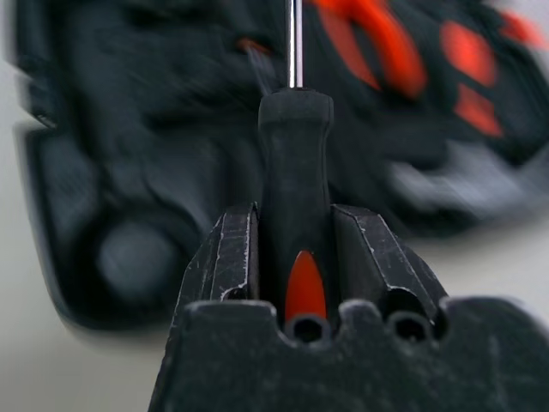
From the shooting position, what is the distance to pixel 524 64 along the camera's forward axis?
0.228 metres

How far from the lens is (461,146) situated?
195mm

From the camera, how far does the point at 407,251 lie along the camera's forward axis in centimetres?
7.0

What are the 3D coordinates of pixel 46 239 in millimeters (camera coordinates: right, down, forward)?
(-95, 15, 142)

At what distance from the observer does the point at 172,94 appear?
7.06 inches

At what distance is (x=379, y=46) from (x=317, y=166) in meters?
0.152

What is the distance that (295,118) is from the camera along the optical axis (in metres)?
0.102

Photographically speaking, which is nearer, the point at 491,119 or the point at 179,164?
the point at 179,164

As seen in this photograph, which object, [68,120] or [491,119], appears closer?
[68,120]

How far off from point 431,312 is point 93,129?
17.0 cm

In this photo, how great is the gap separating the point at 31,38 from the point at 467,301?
228mm

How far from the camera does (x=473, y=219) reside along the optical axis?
174 mm

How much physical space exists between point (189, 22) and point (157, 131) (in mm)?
76

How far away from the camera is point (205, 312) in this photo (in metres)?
0.060

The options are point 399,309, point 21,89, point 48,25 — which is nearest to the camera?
point 399,309

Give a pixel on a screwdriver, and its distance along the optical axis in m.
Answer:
(293, 190), 0.096 m

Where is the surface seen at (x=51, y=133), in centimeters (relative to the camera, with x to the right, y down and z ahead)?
(-10.4, -3.3, 16.0)

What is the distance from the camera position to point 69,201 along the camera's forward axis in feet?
0.493
